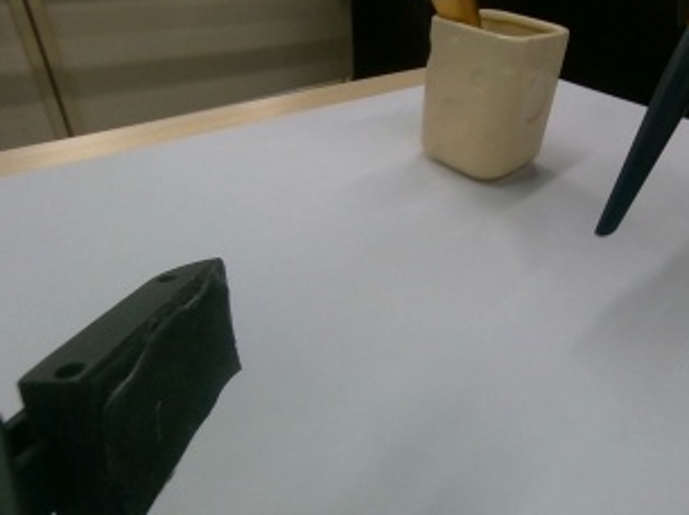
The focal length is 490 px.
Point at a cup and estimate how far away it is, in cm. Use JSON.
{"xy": [495, 64], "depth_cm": 32.6}
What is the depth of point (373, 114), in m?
0.47
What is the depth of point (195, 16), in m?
1.37
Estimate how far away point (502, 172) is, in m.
0.38
